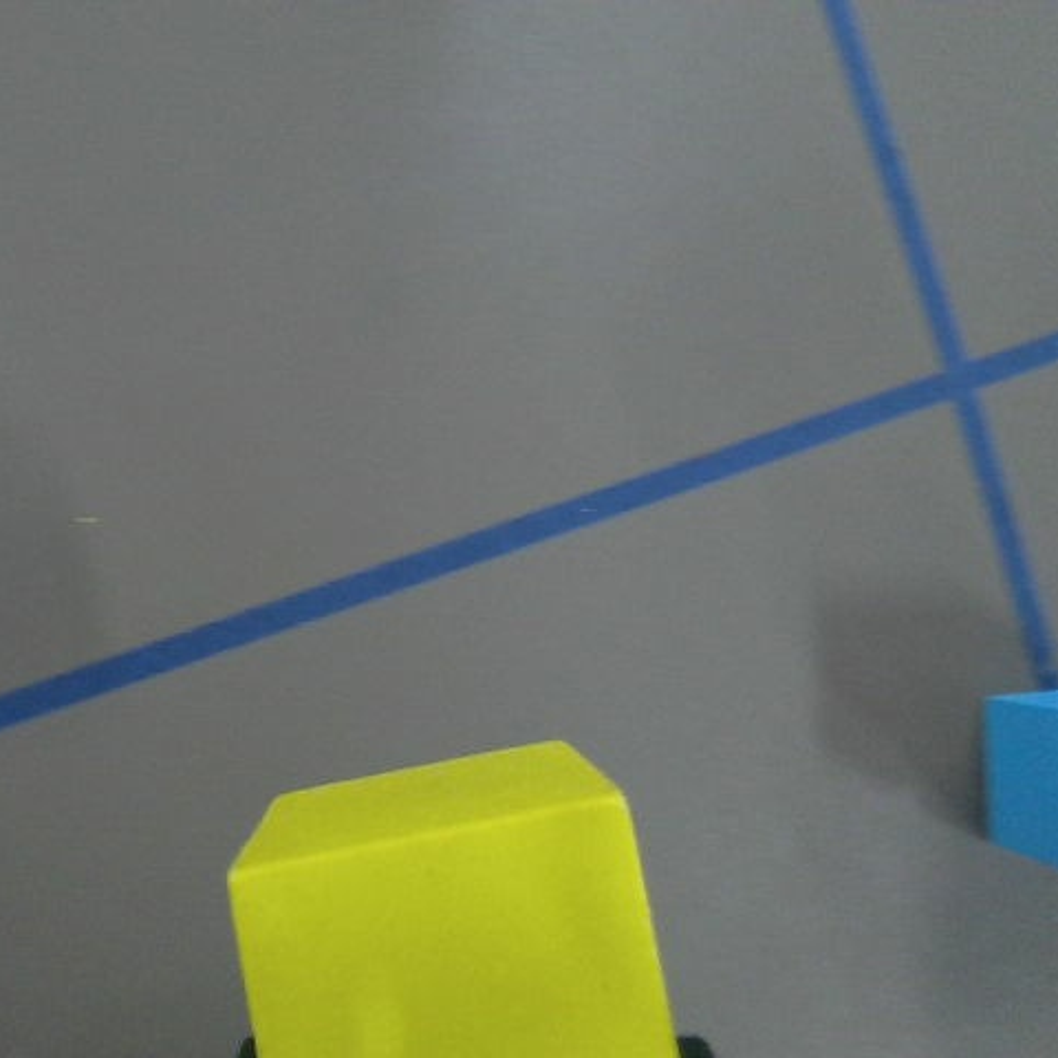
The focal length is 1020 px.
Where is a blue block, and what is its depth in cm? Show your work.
Pixel: (1041, 807)
Edges: (1045, 693), (1045, 862)
Size in pixels = 862 − 693 = 169 px
Physical size ≈ 5.4 cm
Depth = focal length × physical size ÷ size in pixels = 1020 × 5.4 ÷ 169 = 32.6 cm
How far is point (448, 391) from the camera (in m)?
0.323
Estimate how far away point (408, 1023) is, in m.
0.127
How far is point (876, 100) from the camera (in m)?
0.351
